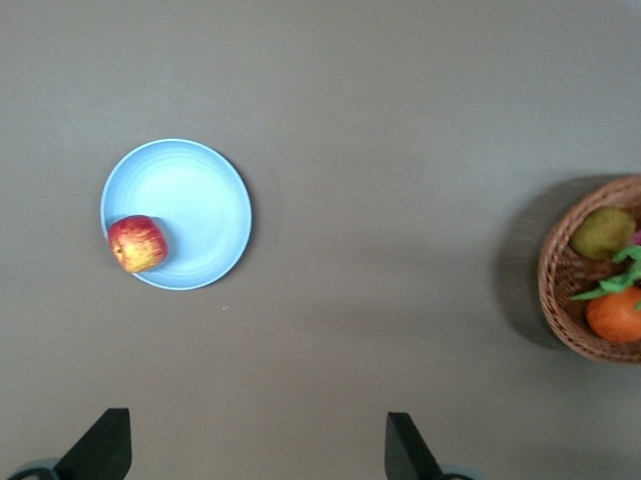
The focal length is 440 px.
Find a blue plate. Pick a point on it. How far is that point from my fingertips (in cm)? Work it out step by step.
Where the fingertips would meet: pixel (258, 437), depth ~ 16.4 cm
Blue plate: pixel (176, 181), depth ~ 57.9 cm
Ahead = object depth - fingertip depth = 57.9 - 16.4 = 41.5 cm
Right of the fingertips ~ -13.6 cm
Down from the fingertips ~ -18.4 cm
Total distance = sqrt(ahead**2 + right**2 + down**2) = sqrt(41.5**2 + (-13.6)**2 + (-18.4)**2) = 47.4 cm
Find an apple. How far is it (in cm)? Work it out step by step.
Location: (137, 240)
Edge pixels: (124, 217), (150, 268)
Apparent size = sqrt((150 - 124)**2 + (268 - 217)**2) = 57 px
Actual size ~ 7.2 cm
Distance = focal length * actual size / apparent size = 440 * 7.2 / 57 = 55.6 cm
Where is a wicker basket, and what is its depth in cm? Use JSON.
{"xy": [567, 274], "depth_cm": 57.5}
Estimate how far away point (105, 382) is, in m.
0.640
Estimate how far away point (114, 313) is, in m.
0.620
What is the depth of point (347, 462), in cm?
65.6
